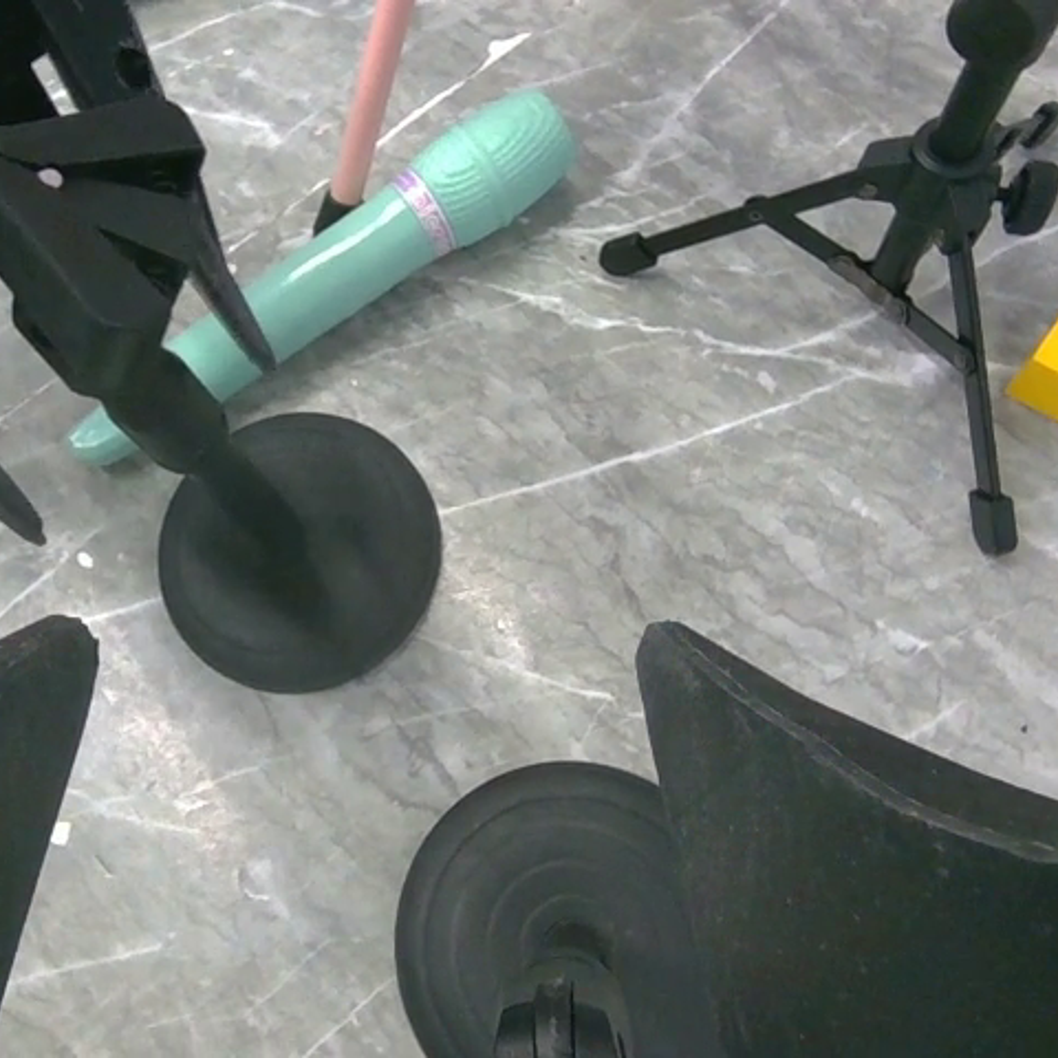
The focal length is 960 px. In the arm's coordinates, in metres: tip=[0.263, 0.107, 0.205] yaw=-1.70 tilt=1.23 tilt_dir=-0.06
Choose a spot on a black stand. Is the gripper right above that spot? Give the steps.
Black stand: at (931, 175)
Going straight down, the gripper lands at: (489, 774)
Gap right in the picture ≈ 0.144 m
Gap up in the picture ≈ 0.162 m
Picture right, in the arm's axes = (cos(yaw), sin(yaw)) = (cos(-1.70), sin(-1.70)) = (-0.129, -0.992)
Picture up, in the arm's axes = (-sin(yaw), cos(yaw)) = (0.992, -0.129)
Move = gap right × picture right + gap up × picture up = 0.144 × (-0.129, -0.992) + 0.162 × (0.992, -0.129) = (0.142, -0.164) m
Target = tip + move = (0.263, 0.107) + (0.142, -0.164) = (0.405, -0.057) m
Distance to move = √(0.142² + (-0.164)²) = 0.217 m
Lined up (within 0.02 m)? 0.217 ≥ 0.02, so no
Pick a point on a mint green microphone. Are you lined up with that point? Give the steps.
Mint green microphone: at (497, 164)
Going straight down, the gripper lands at: (489, 774)
Gap right in the picture ≈ 0.013 m
Gap up in the picture ≈ 0.226 m
Picture right, in the arm's axes = (cos(yaw), sin(yaw)) = (cos(-1.70), sin(-1.70)) = (-0.129, -0.992)
Picture up, in the arm's axes = (-sin(yaw), cos(yaw)) = (0.992, -0.129)
Move = gap right × picture right + gap up × picture up = 0.013 × (-0.129, -0.992) + 0.226 × (0.992, -0.129) = (0.223, -0.042) m
Target = tip + move = (0.263, 0.107) + (0.223, -0.042) = (0.486, 0.065) m
Distance to move = √(0.223² + (-0.042)²) = 0.227 m
Lined up (within 0.02 m)? 0.227 ≥ 0.02, so no
